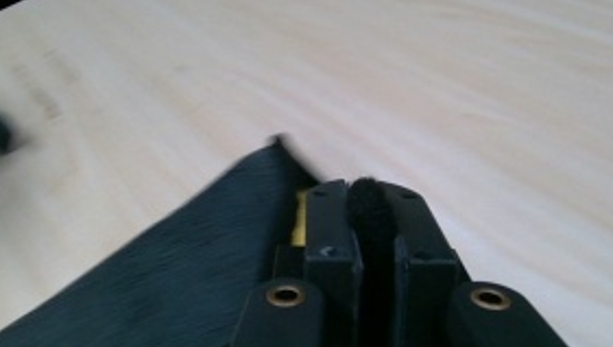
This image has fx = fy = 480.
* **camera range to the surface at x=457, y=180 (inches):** 8
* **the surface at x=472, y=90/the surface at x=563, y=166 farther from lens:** surface at x=472, y=90
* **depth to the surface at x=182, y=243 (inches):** 8
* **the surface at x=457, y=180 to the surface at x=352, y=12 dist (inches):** 6
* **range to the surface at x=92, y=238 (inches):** 9
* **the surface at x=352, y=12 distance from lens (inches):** 13
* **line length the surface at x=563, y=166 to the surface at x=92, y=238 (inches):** 9
